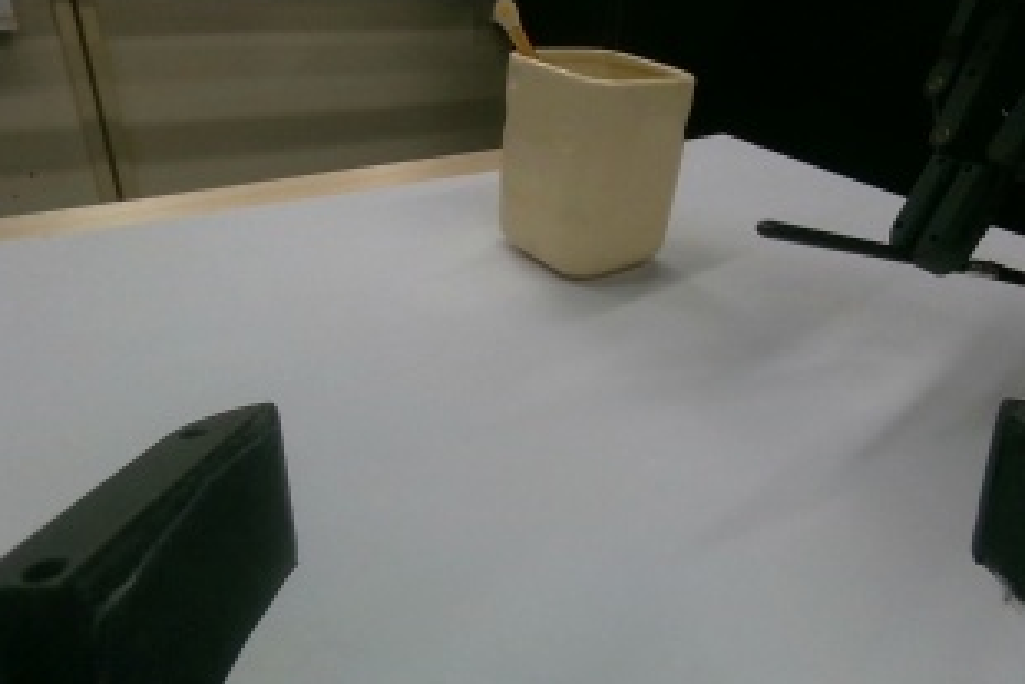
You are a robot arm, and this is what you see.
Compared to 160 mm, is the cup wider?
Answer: No
